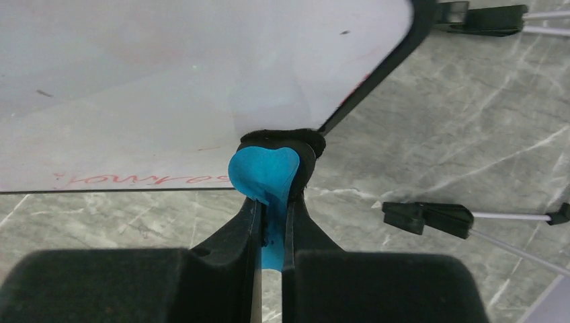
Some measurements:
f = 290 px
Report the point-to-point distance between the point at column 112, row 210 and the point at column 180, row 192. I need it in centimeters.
6.3 cm or so.
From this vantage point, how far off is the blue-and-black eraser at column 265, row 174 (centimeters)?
Roughly 11.8 cm from the viewpoint.
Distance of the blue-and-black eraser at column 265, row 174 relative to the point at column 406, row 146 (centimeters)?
16.5 cm
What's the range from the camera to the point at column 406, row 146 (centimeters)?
That's 24.3 cm.
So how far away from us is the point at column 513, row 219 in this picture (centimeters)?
Roughly 26.2 cm from the viewpoint.
